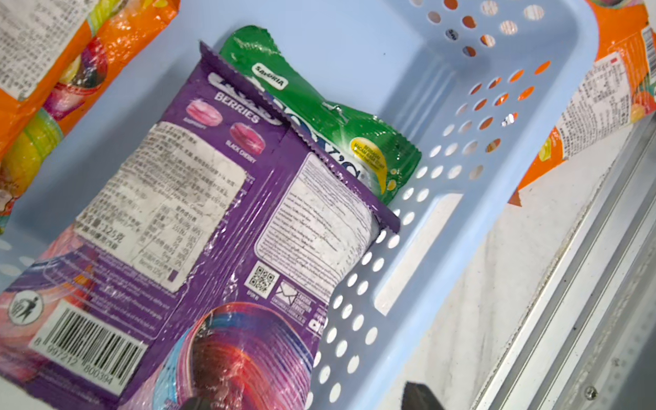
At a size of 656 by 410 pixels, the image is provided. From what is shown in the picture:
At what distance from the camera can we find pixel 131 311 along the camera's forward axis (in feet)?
0.432

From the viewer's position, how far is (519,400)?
284 mm

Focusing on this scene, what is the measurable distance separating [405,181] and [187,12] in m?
0.156

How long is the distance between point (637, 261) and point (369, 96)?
250 millimetres

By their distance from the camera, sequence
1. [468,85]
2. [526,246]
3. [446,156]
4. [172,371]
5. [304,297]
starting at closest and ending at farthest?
[172,371], [304,297], [446,156], [468,85], [526,246]

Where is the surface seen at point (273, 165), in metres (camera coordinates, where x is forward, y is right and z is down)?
(0.166, -0.026, -0.017)

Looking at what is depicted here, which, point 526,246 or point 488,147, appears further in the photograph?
point 526,246

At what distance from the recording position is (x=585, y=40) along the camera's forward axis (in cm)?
17.2

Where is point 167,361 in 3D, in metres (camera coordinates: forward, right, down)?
(0.133, -0.064, 0.058)

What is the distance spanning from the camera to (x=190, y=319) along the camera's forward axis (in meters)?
0.141

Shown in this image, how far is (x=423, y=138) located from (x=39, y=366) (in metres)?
0.227

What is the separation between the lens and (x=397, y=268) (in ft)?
0.603

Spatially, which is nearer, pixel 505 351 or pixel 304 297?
pixel 304 297

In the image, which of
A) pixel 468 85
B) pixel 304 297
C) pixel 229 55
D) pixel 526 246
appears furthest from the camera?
pixel 526 246

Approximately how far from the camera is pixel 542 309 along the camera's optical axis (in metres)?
0.286

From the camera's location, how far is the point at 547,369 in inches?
11.40

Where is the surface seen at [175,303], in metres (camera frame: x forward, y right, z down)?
(0.140, -0.063, 0.038)

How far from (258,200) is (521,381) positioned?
0.249 meters

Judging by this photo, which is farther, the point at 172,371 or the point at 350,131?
the point at 350,131

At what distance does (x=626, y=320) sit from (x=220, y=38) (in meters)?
0.359

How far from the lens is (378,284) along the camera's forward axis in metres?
0.185

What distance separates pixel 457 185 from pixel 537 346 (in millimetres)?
175

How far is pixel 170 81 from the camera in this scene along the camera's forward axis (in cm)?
19.2
